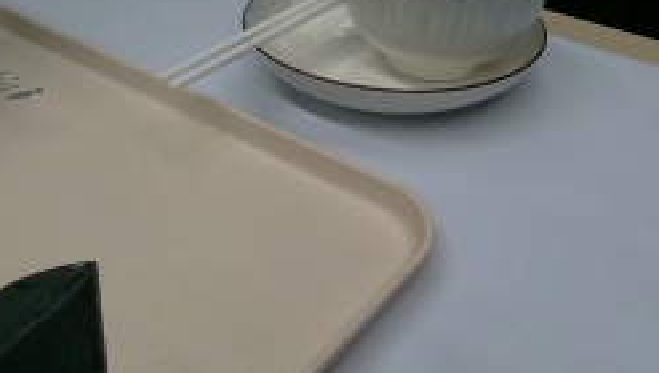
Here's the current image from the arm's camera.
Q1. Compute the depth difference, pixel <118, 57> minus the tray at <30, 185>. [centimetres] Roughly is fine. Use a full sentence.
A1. Pixel <118, 57> is farther from the camera than the tray at <30, 185> by 8 centimeters.

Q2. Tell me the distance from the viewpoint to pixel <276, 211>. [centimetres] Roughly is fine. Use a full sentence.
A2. The picture puts pixel <276, 211> at a depth of 26 centimeters.

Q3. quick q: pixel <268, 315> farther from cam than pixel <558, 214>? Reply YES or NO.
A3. NO

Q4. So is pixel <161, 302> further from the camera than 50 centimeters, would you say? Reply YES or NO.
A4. NO

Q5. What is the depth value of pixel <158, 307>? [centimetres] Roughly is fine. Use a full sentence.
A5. The depth of pixel <158, 307> is 22 centimeters.

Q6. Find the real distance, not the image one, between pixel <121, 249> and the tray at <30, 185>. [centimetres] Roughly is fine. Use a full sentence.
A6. The estimated distance from the tray at <30, 185> to pixel <121, 249> is 7 centimeters.

